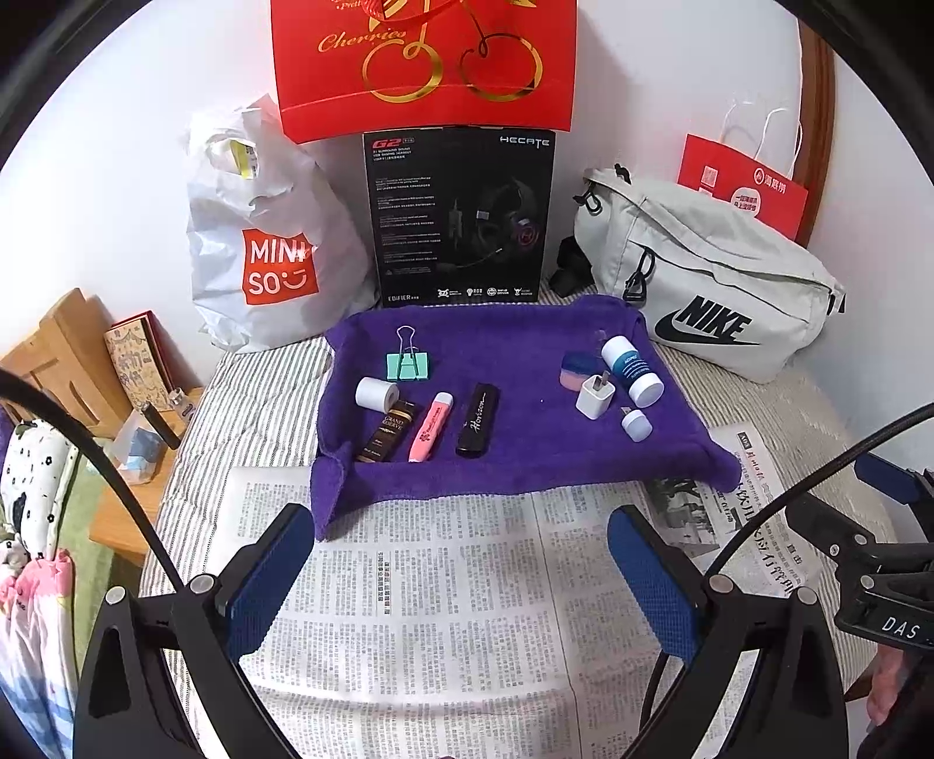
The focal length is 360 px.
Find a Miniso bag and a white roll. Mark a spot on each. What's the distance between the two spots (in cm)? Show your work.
Miniso bag: pixel (263, 246), depth ≈ 30.1 cm
White roll: pixel (375, 393), depth ≈ 31.3 cm
Offset in the image plane ≈ 19.9 cm
Depth offset = 31.3 - 30.1 = 1.2 cm
Distance = √(offset in the image plane² + depth offset²) = √(19.9² + 1.2²) = 19.9 cm
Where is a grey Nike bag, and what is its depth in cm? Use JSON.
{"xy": [707, 281], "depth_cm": 32.6}
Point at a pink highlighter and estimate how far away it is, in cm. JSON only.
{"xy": [431, 427], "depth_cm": 30.5}
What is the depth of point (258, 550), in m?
0.077
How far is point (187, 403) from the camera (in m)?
0.511
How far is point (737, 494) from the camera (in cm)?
25.9
